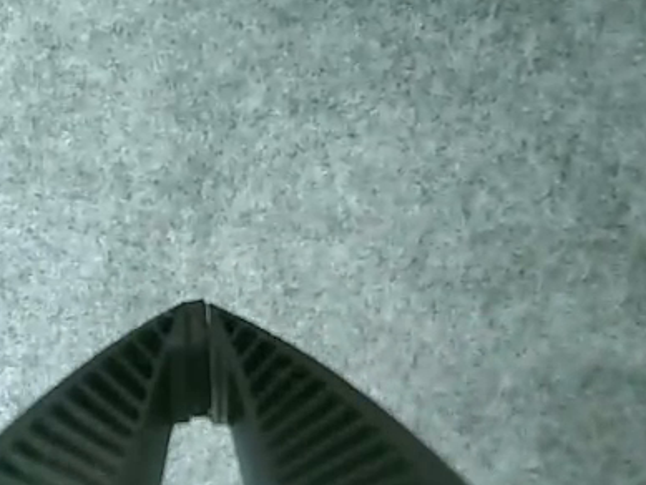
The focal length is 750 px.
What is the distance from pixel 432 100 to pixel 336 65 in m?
0.026

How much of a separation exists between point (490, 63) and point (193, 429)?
0.131 m

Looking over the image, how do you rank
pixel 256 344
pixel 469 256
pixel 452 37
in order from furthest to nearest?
pixel 469 256 → pixel 452 37 → pixel 256 344

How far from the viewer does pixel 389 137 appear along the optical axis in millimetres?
196

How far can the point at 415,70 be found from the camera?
0.625ft

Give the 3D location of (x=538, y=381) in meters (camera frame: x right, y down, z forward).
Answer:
(0.061, 0.039, 0.225)

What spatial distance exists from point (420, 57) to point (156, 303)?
9.7cm

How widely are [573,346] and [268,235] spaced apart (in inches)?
3.65

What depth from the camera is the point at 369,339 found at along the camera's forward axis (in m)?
0.216

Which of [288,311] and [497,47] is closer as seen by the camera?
[497,47]

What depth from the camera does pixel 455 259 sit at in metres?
0.209

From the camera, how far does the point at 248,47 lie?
0.184 meters

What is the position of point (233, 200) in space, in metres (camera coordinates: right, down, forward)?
(-0.024, -0.011, 0.197)

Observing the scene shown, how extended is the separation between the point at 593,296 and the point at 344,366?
2.80 inches

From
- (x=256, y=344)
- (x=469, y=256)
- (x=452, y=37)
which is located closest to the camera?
(x=256, y=344)

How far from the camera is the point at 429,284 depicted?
0.211 metres

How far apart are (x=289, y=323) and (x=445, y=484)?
12.9cm

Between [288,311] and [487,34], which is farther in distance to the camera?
[288,311]

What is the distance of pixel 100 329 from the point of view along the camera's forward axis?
0.683ft

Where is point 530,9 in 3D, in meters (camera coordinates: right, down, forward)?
(0.051, -0.057, 0.188)

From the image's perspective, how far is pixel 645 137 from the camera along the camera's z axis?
7.93 inches

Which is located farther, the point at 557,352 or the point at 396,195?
the point at 557,352

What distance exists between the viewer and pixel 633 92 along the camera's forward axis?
197 mm
